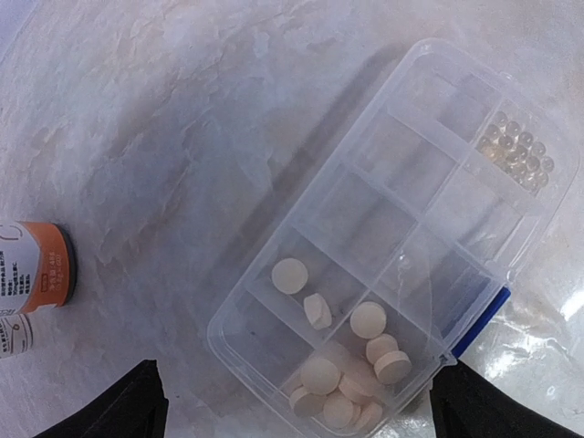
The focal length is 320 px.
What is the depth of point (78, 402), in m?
0.159
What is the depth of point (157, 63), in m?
0.144
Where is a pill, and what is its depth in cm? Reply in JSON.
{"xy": [368, 318], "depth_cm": 10.9}
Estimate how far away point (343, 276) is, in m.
0.112
